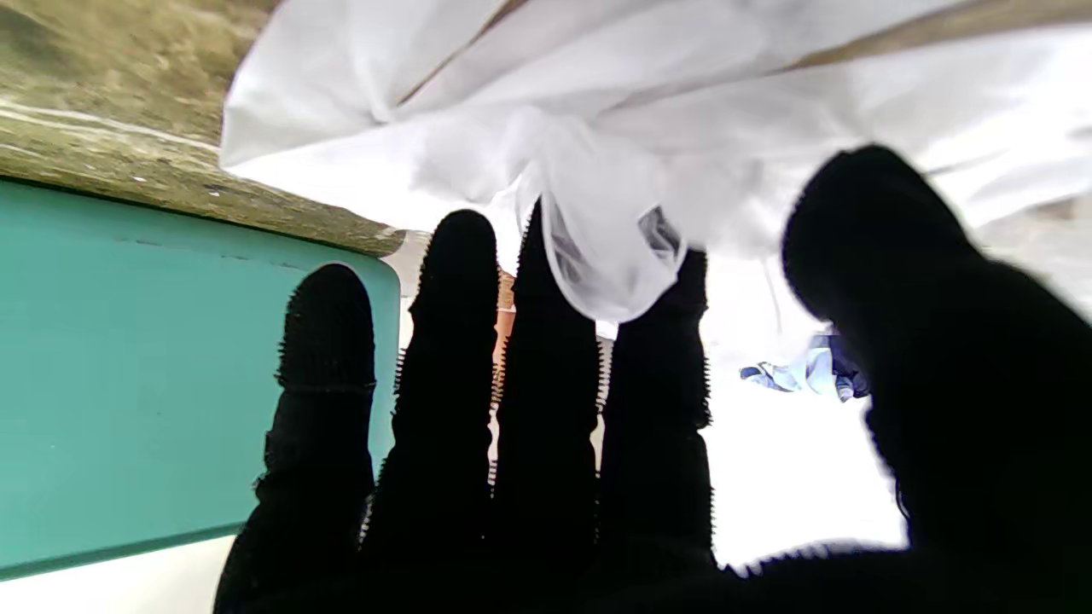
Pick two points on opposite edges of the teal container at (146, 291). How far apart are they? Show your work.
Actual size: about 14.5 cm
Edge pixels: (199, 219), (199, 539)
Size in pixels = 539 - 219 = 320 px
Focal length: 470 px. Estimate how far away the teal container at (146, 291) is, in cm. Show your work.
Distance from the camera = focal length * actual size / size in pixels = 470 * 14.5 / 320 = 21.3 cm
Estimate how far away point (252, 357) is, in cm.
22.9
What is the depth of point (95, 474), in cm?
18.5
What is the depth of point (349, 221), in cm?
21.2
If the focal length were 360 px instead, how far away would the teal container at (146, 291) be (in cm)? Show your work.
Distance from the camera = focal length * actual size / size in pixels = 360 * 14.5 / 320 = 16.3 cm
